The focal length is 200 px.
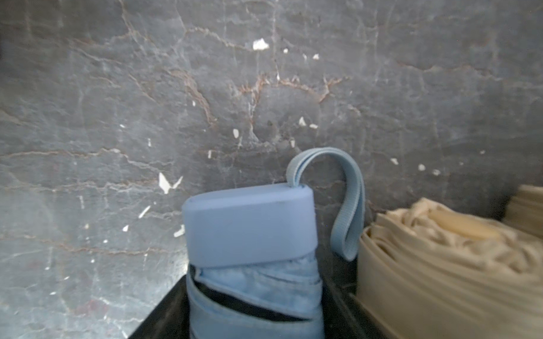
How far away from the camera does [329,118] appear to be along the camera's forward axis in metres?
0.095

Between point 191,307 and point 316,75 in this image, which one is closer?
point 191,307

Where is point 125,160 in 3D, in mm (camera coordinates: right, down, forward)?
(-71, -4, 93)

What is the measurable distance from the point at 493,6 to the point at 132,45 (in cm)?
16.1

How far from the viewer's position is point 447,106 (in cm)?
9.7

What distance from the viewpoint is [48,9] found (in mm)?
84

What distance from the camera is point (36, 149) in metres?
0.091

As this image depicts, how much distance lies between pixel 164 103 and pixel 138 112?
13mm

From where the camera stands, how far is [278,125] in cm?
9.4

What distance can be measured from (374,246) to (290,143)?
0.174ft

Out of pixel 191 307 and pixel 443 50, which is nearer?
pixel 191 307

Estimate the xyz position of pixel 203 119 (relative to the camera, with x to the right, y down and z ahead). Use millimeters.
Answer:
(-32, -22, 93)

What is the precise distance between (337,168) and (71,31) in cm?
13.6

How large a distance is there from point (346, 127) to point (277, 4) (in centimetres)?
6.0

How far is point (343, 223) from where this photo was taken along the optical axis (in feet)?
0.320

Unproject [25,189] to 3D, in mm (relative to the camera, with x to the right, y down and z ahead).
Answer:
(-123, 9, 92)

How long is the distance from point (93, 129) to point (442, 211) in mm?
163

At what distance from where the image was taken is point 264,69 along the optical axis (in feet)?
0.300

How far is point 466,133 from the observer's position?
0.099 metres

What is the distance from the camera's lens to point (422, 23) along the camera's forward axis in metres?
0.093
